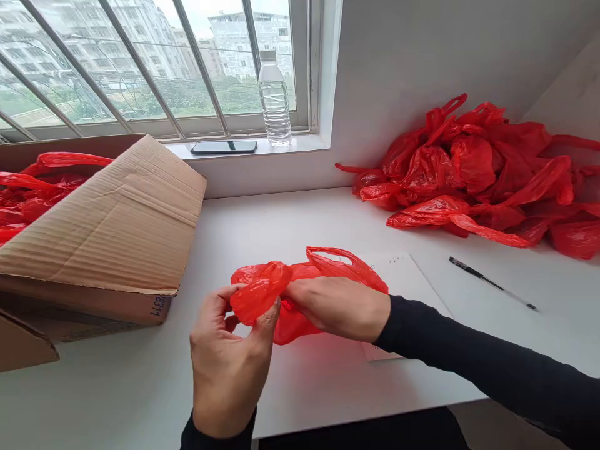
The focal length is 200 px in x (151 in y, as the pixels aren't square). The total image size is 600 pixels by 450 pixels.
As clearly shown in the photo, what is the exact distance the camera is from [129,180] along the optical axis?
29.1 cm

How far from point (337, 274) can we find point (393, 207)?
35.4cm

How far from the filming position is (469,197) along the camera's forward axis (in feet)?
1.47

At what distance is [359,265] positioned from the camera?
10.57 inches

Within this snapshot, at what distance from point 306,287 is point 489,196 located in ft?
1.59

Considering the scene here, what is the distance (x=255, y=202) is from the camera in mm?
664

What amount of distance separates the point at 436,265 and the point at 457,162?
0.28m

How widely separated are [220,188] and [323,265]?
1.737 feet

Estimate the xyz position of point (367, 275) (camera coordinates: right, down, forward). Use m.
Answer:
(0.087, 0.087, 0.255)

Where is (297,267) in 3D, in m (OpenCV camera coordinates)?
(-0.004, 0.087, 0.308)

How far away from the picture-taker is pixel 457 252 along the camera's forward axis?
0.42 m

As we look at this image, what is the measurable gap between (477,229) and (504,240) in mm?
37

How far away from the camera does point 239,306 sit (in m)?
0.17

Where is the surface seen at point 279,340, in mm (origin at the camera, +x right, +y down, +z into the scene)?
(-20, 155, 201)

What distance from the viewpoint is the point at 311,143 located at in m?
0.54

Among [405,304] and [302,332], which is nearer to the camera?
[405,304]

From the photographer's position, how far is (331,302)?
0.626 feet

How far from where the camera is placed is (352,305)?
0.612 feet

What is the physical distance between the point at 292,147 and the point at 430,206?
0.39m
